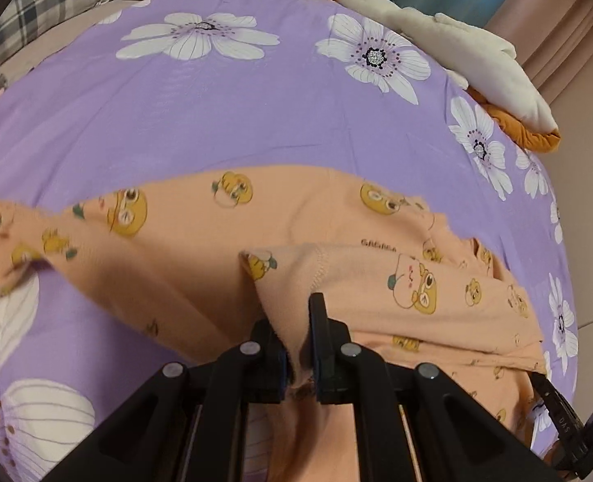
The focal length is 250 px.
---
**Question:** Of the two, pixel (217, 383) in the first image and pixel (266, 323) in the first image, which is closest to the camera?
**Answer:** Between pixel (266, 323) in the first image and pixel (217, 383) in the first image, the nearer to the camera turns out to be pixel (217, 383) in the first image.

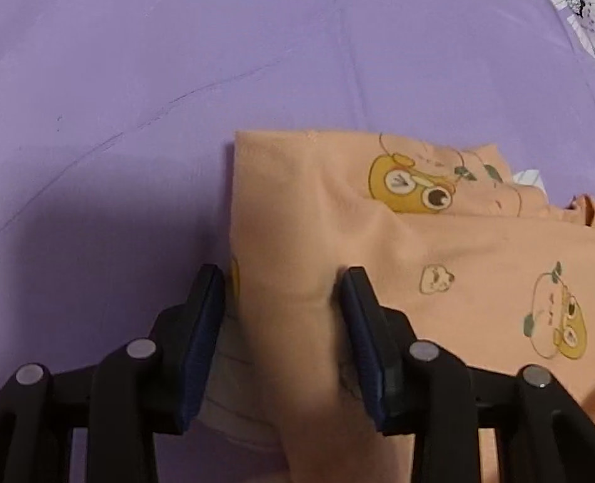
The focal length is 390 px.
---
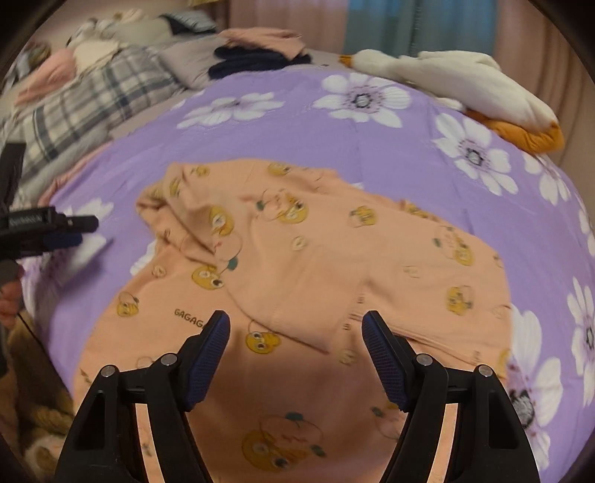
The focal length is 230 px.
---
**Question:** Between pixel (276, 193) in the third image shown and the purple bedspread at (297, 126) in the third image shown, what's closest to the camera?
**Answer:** Pixel (276, 193) in the third image shown and the purple bedspread at (297, 126) in the third image shown differ in depth, and the closer of them is pixel (276, 193) in the third image shown.

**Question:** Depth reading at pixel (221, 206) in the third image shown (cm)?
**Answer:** The depth of pixel (221, 206) in the third image shown is 18.6cm.

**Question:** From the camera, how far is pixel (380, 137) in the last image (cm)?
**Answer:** Measured from the camera, pixel (380, 137) in the last image is 37.1cm away.

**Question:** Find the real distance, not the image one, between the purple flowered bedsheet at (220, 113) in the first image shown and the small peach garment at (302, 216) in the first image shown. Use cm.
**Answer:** The actual distance between the purple flowered bedsheet at (220, 113) in the first image shown and the small peach garment at (302, 216) in the first image shown is close to 11.7cm.

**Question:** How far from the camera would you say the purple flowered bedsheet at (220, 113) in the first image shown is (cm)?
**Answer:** The camera sees the purple flowered bedsheet at (220, 113) in the first image shown at a depth of 18.7cm.

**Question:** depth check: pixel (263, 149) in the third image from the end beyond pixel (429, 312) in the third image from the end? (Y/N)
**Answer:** Y

